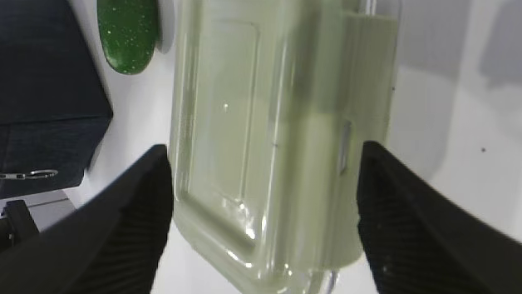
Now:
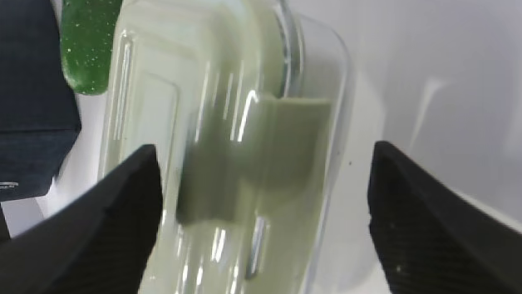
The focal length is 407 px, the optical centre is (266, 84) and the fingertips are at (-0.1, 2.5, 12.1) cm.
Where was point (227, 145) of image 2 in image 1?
[313, 62]
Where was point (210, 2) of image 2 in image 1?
out of view
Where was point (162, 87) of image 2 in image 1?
[238, 29]
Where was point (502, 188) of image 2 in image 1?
out of view
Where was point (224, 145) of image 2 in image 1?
[310, 64]
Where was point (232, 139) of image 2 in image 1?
[319, 54]
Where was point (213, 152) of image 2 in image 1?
[299, 73]
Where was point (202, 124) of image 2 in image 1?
[288, 48]
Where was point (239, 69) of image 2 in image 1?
out of view
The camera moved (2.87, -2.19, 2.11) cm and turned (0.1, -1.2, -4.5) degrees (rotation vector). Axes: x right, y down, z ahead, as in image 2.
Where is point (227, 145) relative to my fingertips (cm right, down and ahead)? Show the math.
Match in image 1: (313, 62)
Lens distortion: small
Corrected for the turn = (313, 62) rotated by (-0.1, 1.2, 4.5) degrees = (323, 67)
Parallax in x = 323 - 227 = 96 px
Pixels from centre = 323 - 266 = 57 px
Depth = (focal length * move right - pixels from centre * move ahead) / parallax = (407 * 2.87 - 57 * 2.11) / 96 = (1168.09 - 120.27) / 96 = 1047.82 / 96 = 10.9 cm
Right of the camera = (x - centre x) * depth / focal length = (227 - 266) * 10.9 / 407 = -1.0 cm
Down from the camera = (y - centre y) * depth / focal length = (145 - 84) * 10.9 / 407 = 1.6 cm
From the fingertips = (right, down, depth) - fingertips = (-1.0, 1.6, 10.9) - (-0.1, 2.5, 12.1) = (-0.9, -0.9, -1.2) cm
Between the fingers? maybe
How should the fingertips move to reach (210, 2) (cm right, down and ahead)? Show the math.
Match in image 1: out of view, so can't triangulate
Depth by eye ~ 11.2 cm
Right of the camera = (x - centre x) * depth / focal length = (210 - 266) * 11.2 / 407 = -1.5 cm
Down from the camera = (y - centre y) * depth / focal length = (2 - 84) * 11.2 / 407 = -2.3 cm
From the fingertips = (right, down, depth) - fingertips = (-1.5, -2.3, 11.2) - (-0.1, 2.5, 12.1) = (-1.4, -4.8, -0.9) cm
Between the fingers? no
